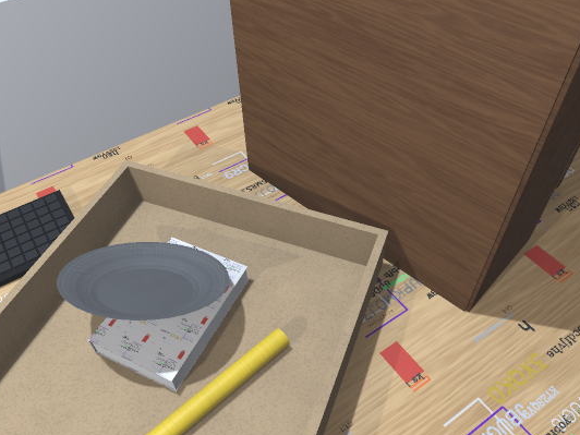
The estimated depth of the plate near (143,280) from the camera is 655mm.
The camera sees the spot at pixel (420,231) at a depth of 650mm.
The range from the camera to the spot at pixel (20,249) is 748mm.
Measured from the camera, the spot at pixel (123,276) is 660mm away.
